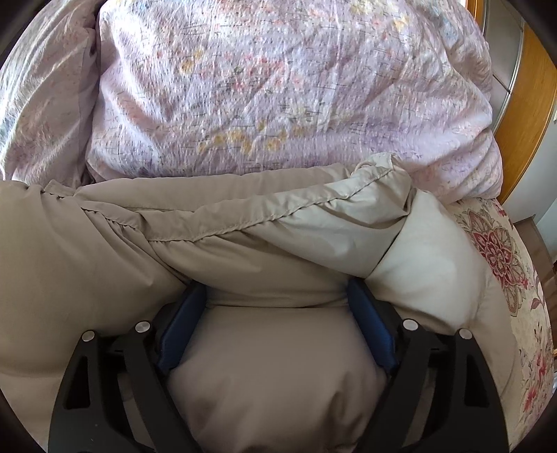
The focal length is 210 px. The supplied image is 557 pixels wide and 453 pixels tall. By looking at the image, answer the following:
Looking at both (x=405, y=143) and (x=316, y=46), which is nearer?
(x=316, y=46)

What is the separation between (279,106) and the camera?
0.430 ft

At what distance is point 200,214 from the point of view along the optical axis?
0.10 metres

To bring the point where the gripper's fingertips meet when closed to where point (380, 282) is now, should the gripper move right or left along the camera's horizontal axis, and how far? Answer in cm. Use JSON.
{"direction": "right", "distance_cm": 5.6}

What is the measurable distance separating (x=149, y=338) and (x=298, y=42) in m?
0.17

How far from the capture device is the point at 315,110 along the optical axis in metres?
0.13

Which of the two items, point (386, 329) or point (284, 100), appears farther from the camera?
point (284, 100)

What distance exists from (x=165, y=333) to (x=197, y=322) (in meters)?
0.03

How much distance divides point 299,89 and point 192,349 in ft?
0.53

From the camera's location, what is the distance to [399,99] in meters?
0.13

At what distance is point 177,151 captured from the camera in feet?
0.46

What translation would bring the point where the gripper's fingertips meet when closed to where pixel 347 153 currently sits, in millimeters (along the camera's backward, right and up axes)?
(-23, 53, 93)

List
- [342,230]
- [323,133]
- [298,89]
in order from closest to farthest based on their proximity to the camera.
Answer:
[342,230]
[298,89]
[323,133]

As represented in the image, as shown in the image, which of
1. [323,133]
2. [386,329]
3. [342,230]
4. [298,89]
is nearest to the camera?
[386,329]

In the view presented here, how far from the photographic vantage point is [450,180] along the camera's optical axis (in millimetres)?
162

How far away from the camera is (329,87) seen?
0.12 meters

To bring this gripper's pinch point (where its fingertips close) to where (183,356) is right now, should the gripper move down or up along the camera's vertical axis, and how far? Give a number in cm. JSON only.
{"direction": "down", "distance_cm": 1.9}

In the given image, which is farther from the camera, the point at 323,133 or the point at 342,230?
the point at 323,133

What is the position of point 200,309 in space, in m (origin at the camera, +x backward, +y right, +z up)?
(-0.101, -0.040, -0.043)

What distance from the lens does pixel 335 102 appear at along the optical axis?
0.13 meters

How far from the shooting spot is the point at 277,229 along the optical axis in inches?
3.85

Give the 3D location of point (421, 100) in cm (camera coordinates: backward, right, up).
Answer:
(-12.5, 12.0, 10.5)

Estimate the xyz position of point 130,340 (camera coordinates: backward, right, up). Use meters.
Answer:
(-0.059, -0.056, -0.043)

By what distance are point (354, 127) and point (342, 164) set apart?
0.104 ft

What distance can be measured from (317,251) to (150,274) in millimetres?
82

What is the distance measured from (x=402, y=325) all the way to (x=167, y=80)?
195mm

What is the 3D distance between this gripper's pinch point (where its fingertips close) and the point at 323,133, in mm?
112
